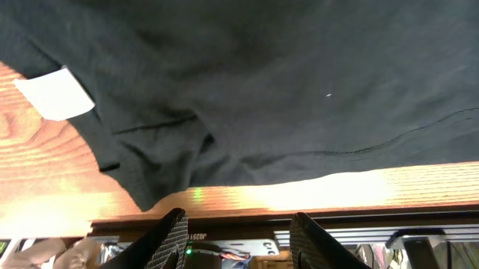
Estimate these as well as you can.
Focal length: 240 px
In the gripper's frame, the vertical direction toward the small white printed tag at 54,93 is up.
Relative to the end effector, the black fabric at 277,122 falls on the right.
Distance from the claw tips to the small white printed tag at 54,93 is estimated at 13.0 cm.
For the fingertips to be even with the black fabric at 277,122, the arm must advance 6.6 cm.
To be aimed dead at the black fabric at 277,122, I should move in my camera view up.
